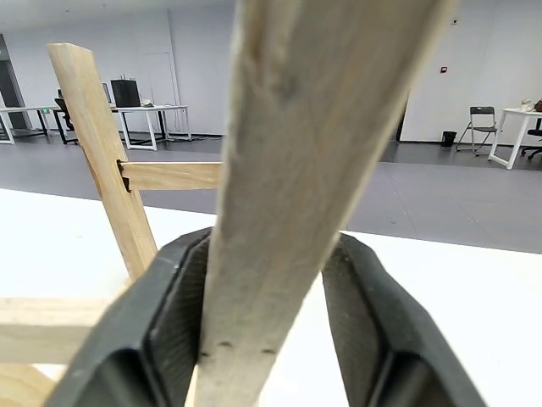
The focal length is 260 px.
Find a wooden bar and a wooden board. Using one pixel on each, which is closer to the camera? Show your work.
Wooden bar: pixel (144, 175), depth ≈ 21.5 cm
Wooden board: pixel (74, 64), depth ≈ 16.8 cm
Compare the depths: 16.8 < 21.5
Closer to the camera: wooden board
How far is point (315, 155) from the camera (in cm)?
4.8
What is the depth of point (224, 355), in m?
0.07
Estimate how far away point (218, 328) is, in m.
0.07
